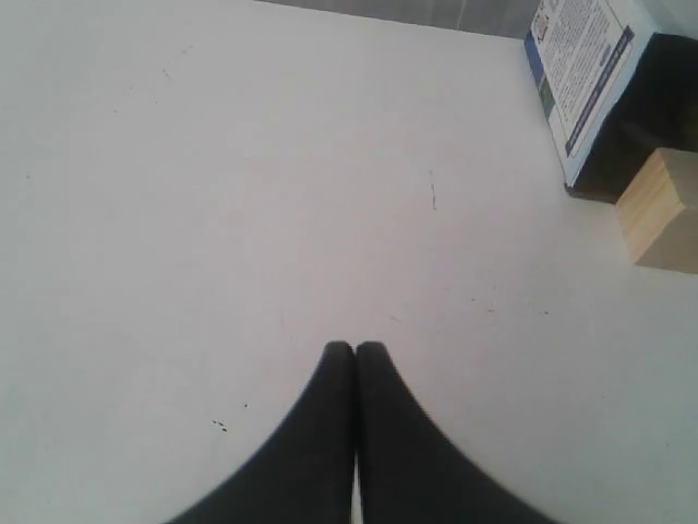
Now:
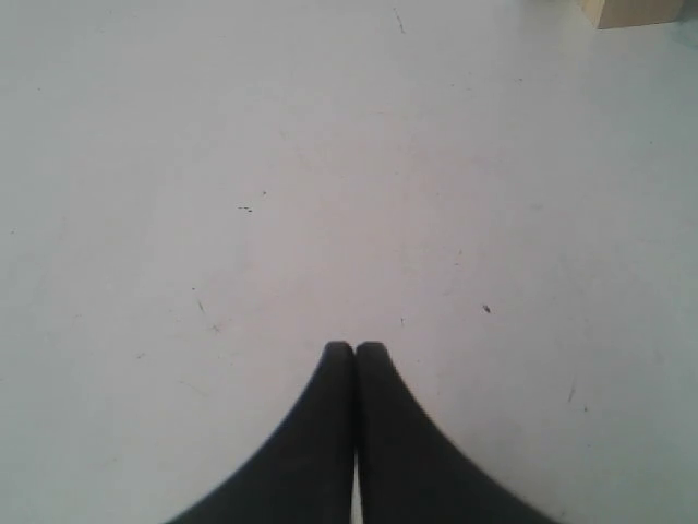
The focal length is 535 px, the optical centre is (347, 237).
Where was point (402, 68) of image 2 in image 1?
[426, 257]
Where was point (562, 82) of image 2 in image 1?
[586, 328]
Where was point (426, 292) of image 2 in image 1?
out of view
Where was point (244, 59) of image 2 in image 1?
[265, 195]
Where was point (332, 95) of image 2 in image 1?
[346, 275]
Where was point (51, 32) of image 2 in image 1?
[67, 95]
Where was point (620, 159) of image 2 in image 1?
[630, 463]
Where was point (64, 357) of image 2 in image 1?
out of view
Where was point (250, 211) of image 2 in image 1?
[227, 430]
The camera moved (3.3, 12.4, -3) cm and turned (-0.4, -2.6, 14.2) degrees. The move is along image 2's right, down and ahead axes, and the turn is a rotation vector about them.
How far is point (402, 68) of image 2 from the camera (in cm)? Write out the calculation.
Same point in image 1: (426, 257)
Lens distortion: small
With the camera's turn undone = (426, 257) rotated by (0.4, 2.6, -14.2) degrees = (453, 230)
Shift in y = 230 − 68 = 162 px
Pixels from centre = 230 − 237 = -7 px
Depth = (focal length × move down − pixels from centre × move ahead) ÷ shift = (535 × 12.4 − (-7) × (-3)) ÷ 162 = (6634 − 21) ÷ 162 = 6613 ÷ 162 = 40.8 cm
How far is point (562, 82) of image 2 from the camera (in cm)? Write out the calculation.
Same point in image 1: (586, 328)
Lens distortion: small
With the camera's turn undone = (586, 328) rotated by (0.4, 2.6, -14.2) degrees = (630, 260)
Shift in y = 260 − 82 = 178 px
Pixels from centre = 260 − 237 = 23 px
Depth = (focal length × move down − pixels from centre × move ahead) ÷ shift = (535 × 12.4 − 23 × (-3)) ÷ 178 = (6634 − (-69)) ÷ 178 = 6703 ÷ 178 = 37.7 cm
